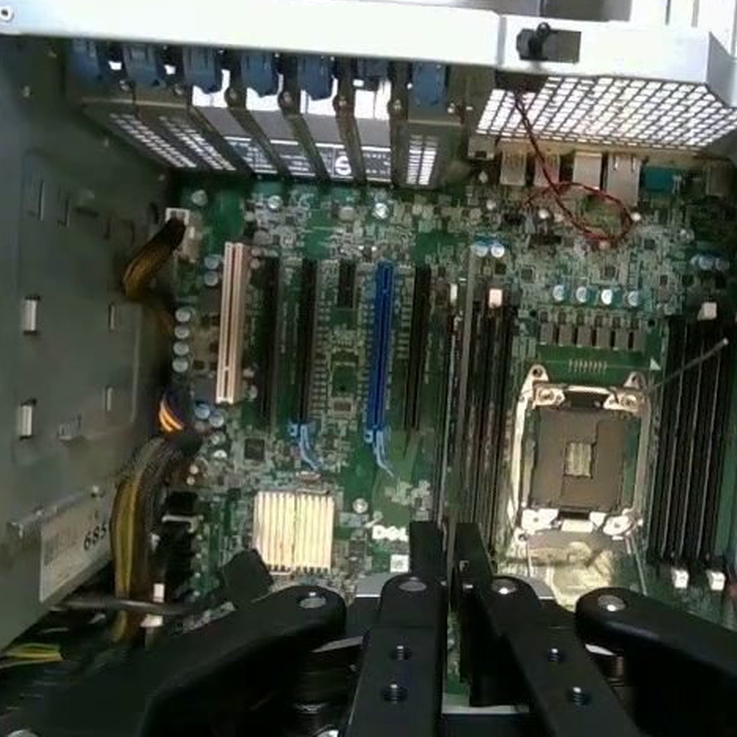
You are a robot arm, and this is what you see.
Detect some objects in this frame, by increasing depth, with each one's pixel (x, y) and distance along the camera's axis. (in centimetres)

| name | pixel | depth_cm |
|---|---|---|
| black yellow cable bundle | [140, 490] | 26.5 |
| black yellow cable bundle | [145, 265] | 27.5 |
| red wire | [553, 188] | 32.7 |
| black expansion slot | [347, 270] | 33.6 |
| blue expansion slot | [385, 295] | 33.6 |
| black expansion slot | [421, 317] | 33.8 |
| black expansion slot | [306, 323] | 33.8 |
| black expansion slot | [268, 323] | 33.9 |
| black expansion slot | [696, 403] | 34.7 |
| CPU socket | [578, 463] | 34.9 |

